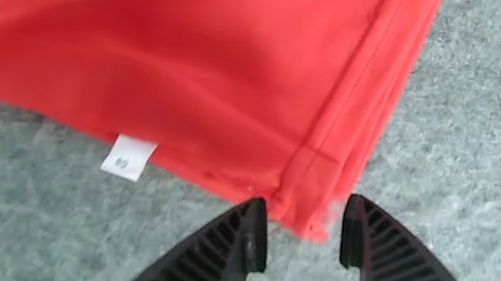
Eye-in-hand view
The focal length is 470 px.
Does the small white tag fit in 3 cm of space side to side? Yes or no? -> yes
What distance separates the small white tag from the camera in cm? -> 18.8
